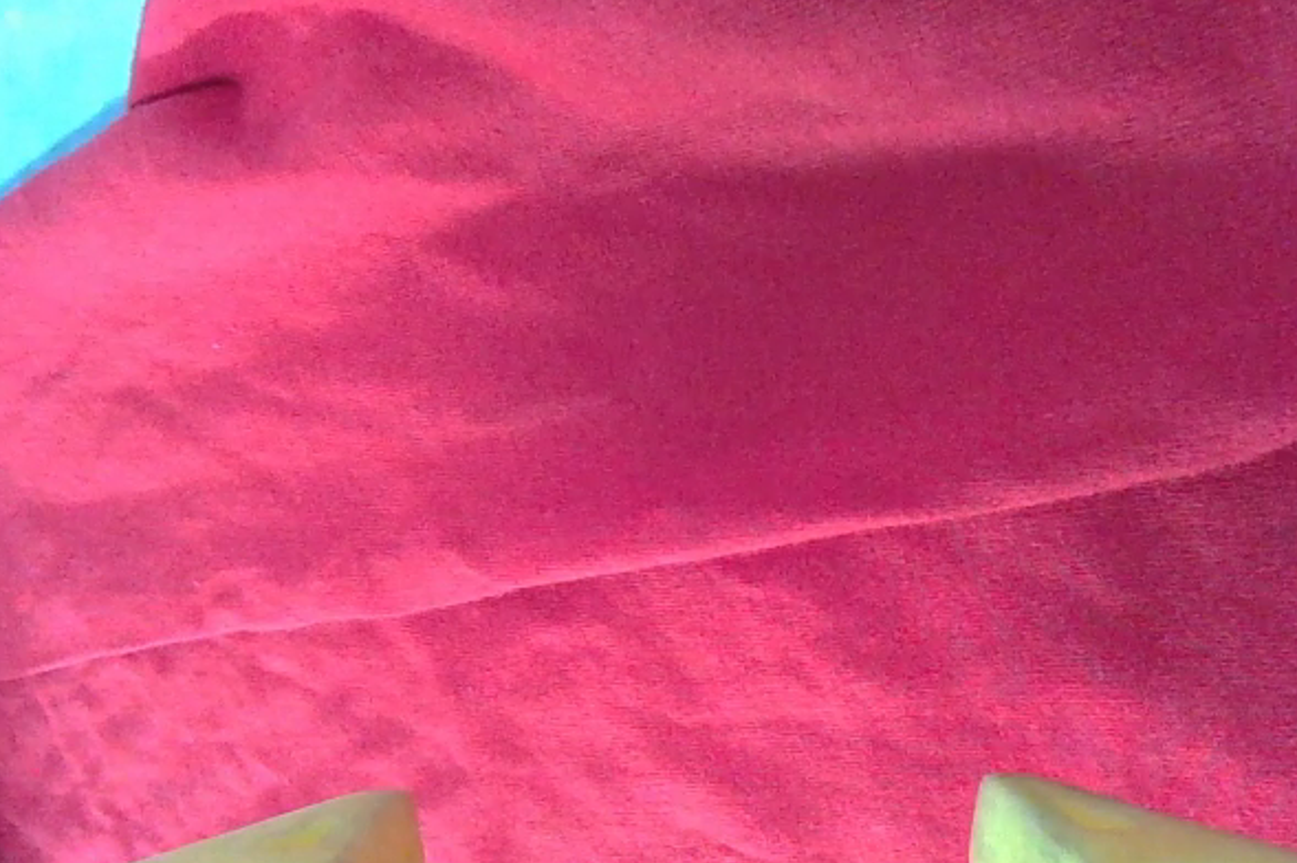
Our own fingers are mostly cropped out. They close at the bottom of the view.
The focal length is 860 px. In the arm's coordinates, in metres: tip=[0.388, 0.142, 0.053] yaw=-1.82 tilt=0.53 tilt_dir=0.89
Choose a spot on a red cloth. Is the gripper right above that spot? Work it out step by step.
Red cloth: at (670, 414)
Where the gripper would land: (812, 686)
Error right in the image ≈ -0.019 m
Error up in the image ≈ 0.039 m
Image right, in the arm's axes = (cos(yaw), sin(yaw)) = (cos(-1.82), sin(-1.82)) = (-0.247, -0.969)
Image up, in the arm's axes = (-sin(yaw), cos(yaw)) = (0.969, -0.247)
Move = error right * image right + error up * image up = -0.019 * (-0.247, -0.969) + 0.039 * (0.969, -0.247) = (0.042, 0.009) m
Goal = tip + move = (0.388, 0.142) + (0.042, 0.009) = (0.430, 0.151) m
Length of the move = sqrt(0.042^2 + 0.009^2) = 0.043 m
Lined up (within 0.02 m)? 0.043 >= 0.02, so no
